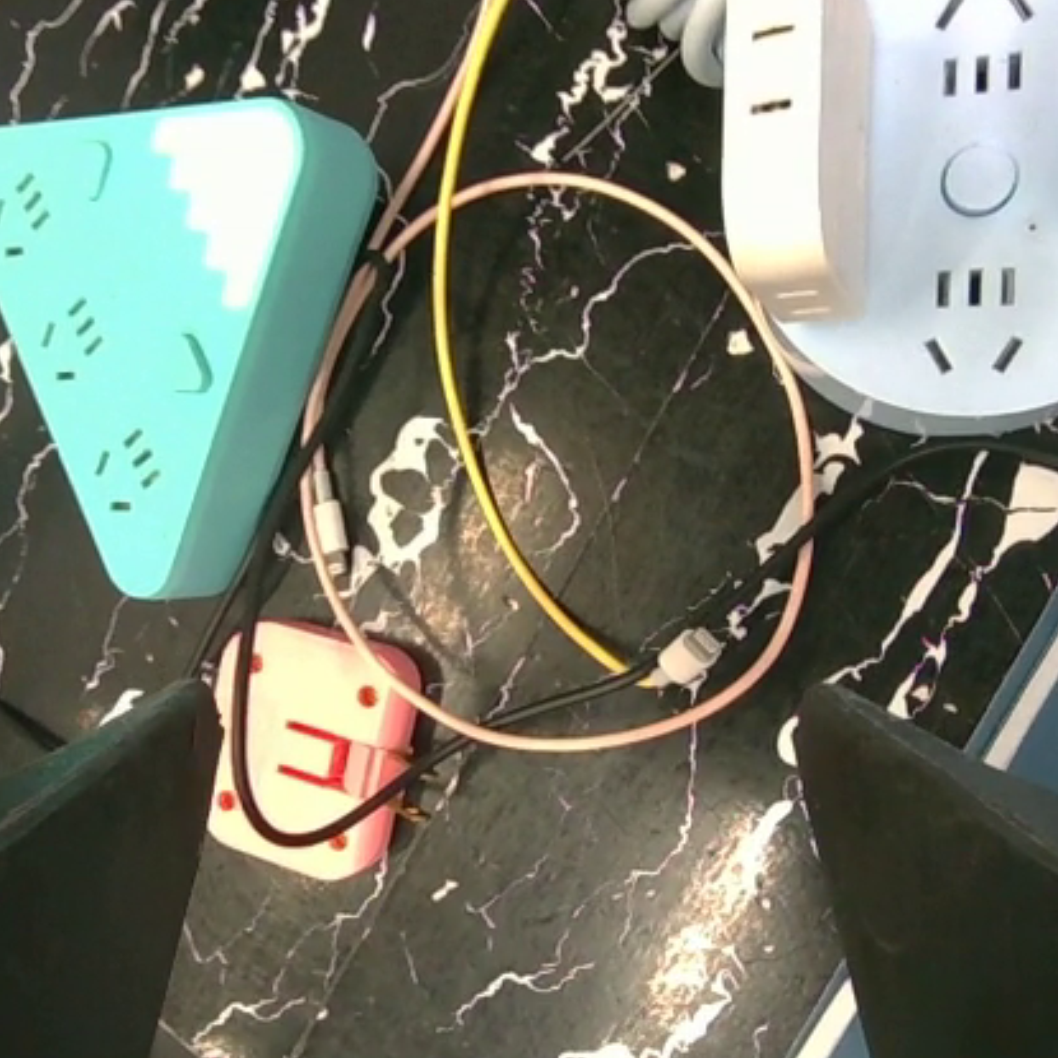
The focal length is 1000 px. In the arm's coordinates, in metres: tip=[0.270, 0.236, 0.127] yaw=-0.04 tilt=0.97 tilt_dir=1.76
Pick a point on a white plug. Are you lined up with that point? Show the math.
White plug: pixel (799, 42)
Where the gripper would land if lowered vertically: (637, 680)
Error right in the image ≈ 0.045 m
Error up in the image ≈ 0.109 m
Image right, in the arm's axes = (cos(yaw), sin(yaw)) = (cos(-0.04), sin(-0.04)) = (0.999, -0.040)
Image up, in the arm's axes = (-sin(yaw), cos(yaw)) = (0.040, 0.999)
Move = error right × image right + error up × image up = 0.045 × (0.999, -0.040) + 0.109 × (0.040, 0.999) = (0.049, 0.107) m
Target = tip + move = (0.270, 0.236) + (0.049, 0.107) = (0.319, 0.343) m
Distance to move = √(0.049² + 0.107²) = 0.118 m
Lined up (within 0.02 m)? 0.118 ≥ 0.02, so no
